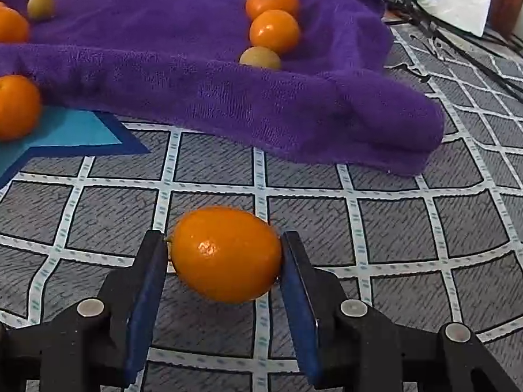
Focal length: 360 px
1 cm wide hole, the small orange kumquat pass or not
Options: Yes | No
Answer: No
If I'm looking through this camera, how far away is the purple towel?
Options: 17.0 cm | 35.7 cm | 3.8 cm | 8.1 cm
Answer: 17.0 cm
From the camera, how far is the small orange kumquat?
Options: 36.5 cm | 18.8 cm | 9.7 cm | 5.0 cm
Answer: 9.7 cm
